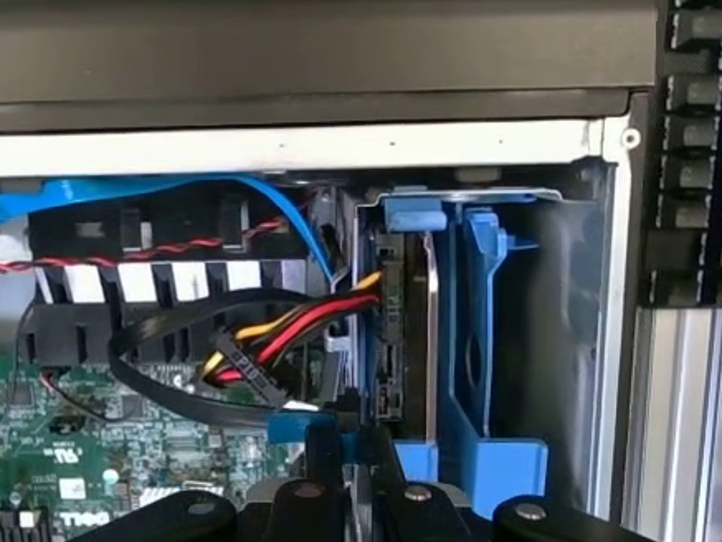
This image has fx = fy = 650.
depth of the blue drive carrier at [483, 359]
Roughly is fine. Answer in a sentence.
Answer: The image puts the blue drive carrier at [483, 359] at a depth of 227 mm.
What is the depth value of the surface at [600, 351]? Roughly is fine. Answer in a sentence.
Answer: The z-distance from the camera to the surface at [600, 351] is 192 mm.
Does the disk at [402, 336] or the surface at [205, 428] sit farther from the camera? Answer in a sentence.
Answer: Checking the disk at [402, 336] against the surface at [205, 428], the farther from the camera turns out to be the surface at [205, 428].
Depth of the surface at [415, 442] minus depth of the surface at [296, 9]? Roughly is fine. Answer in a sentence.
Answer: Measured from the camera, the surface at [415, 442] sits behind the surface at [296, 9] by 40 mm.
